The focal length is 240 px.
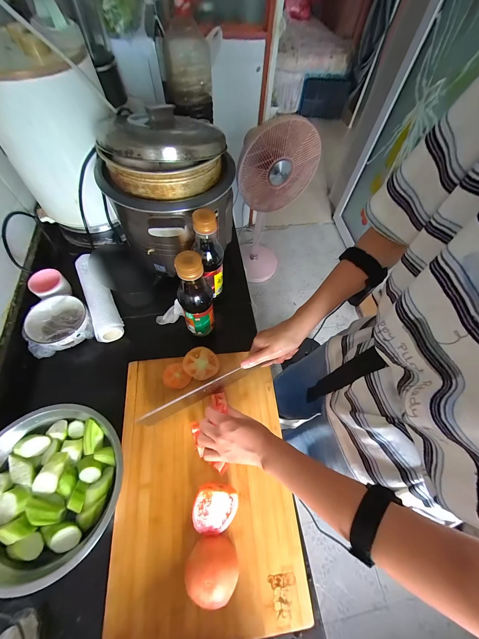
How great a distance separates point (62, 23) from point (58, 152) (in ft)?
0.636

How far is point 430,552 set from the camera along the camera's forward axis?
19.5 cm

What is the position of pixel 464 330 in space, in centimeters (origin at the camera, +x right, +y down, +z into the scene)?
(18.5, 0.9, 19.9)

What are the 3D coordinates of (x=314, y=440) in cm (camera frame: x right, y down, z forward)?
(16.0, 25.9, 50.4)

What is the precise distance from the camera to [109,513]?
34.4 cm

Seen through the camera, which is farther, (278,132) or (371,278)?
(278,132)

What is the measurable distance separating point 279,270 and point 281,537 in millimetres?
1629

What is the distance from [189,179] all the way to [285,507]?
0.608m

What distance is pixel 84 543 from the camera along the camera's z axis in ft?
1.078

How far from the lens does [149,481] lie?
0.406 meters

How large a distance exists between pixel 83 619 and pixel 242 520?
0.349 meters

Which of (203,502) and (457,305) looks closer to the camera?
(457,305)

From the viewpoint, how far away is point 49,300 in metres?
0.539

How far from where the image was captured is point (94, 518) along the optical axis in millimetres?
356

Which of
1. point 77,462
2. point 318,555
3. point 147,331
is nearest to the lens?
point 77,462

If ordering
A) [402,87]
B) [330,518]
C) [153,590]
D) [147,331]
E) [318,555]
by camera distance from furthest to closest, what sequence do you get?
[402,87] > [318,555] > [147,331] > [153,590] > [330,518]

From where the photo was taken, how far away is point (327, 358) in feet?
1.472

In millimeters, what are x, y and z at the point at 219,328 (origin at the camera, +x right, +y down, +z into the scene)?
(-56, 27, 655)

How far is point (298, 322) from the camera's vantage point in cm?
39.9

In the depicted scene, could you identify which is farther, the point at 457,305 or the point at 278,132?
the point at 278,132

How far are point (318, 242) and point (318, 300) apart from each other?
199.7 centimetres

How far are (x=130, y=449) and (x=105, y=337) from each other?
0.802ft

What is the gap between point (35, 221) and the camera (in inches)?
25.13
